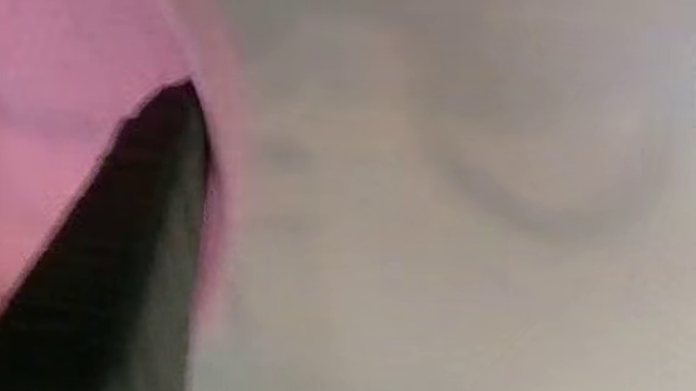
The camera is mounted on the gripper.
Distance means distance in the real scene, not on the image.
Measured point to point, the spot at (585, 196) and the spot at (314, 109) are 89 mm apart.
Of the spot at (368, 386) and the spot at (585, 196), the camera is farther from the spot at (368, 386).
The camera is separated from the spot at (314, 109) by 260 mm.
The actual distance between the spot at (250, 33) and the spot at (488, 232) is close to 98 mm.
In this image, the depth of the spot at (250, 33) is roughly 260 mm.
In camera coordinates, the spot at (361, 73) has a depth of 246 mm.
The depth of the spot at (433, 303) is 266 mm.
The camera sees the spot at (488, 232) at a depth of 245 mm.
